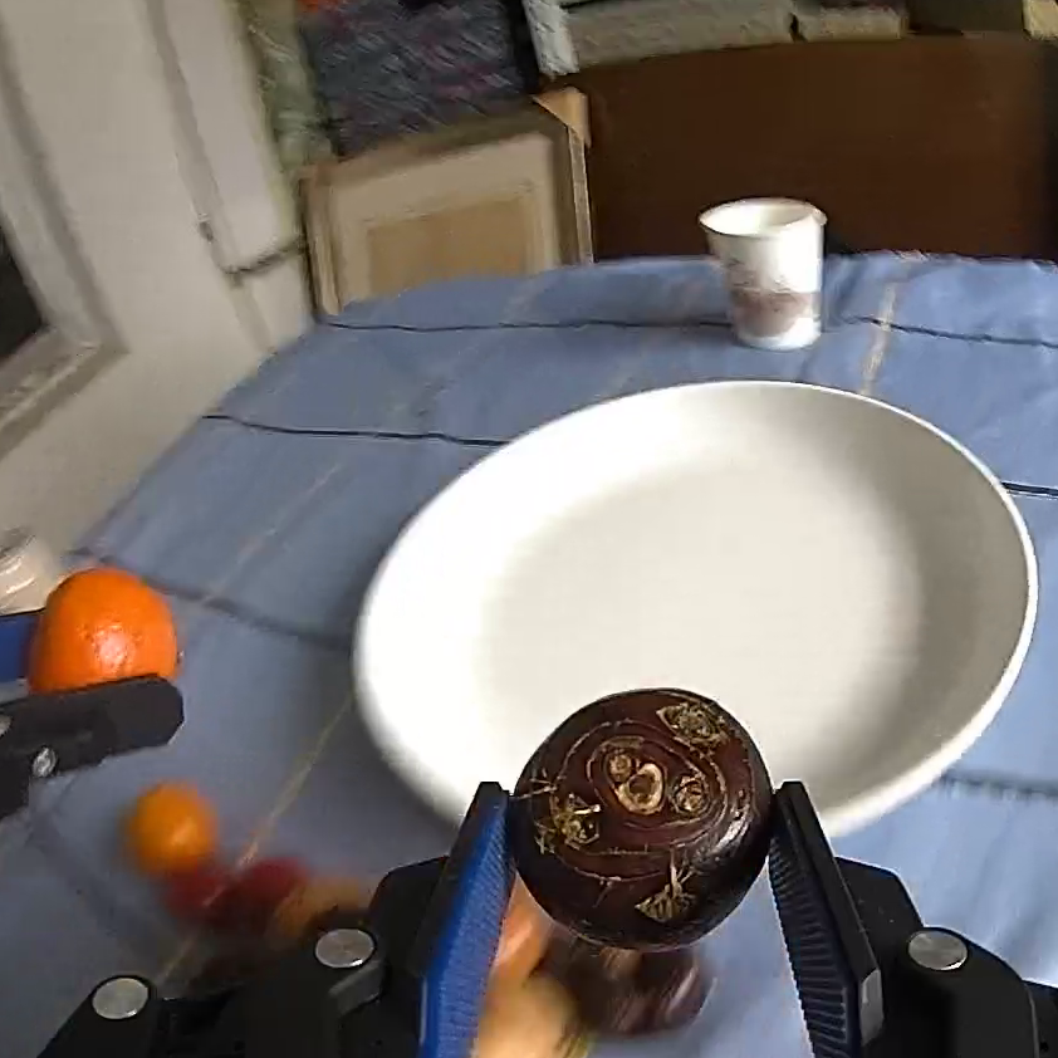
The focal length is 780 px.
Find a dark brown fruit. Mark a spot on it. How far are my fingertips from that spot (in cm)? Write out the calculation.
Where the fingertips would meet: pixel (652, 821), depth ≈ 12.9 cm
Dark brown fruit: pixel (636, 837), depth ≈ 10.7 cm
Forward = object depth - fingertip depth = 10.7 - 12.9 = -2.2 cm
Right of the fingertips ≈ -0.2 cm
Down from the fingertips ≈ -0.4 cm
Distance = sqrt(forward^2 + right^2 + down^2) = sqrt((-2.2)^2 + (-0.2)^2 + (-0.4)^2) = 2.2 cm
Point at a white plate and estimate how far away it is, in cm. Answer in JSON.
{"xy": [811, 559], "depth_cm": 31.8}
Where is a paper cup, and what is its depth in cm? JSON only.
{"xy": [768, 241], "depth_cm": 42.0}
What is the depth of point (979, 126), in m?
0.950
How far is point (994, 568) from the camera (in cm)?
26.6
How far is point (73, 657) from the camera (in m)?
0.145
